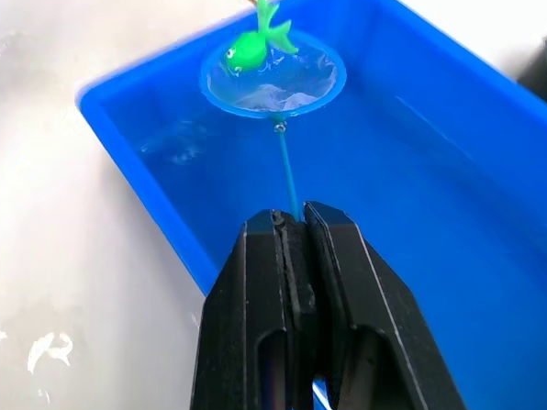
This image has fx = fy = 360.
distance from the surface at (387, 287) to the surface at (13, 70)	41.4 cm
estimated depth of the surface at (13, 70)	33.9 cm
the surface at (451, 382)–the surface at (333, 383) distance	1.9 cm
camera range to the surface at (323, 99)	17.2 cm
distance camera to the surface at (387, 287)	6.2 cm
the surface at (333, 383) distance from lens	6.4 cm
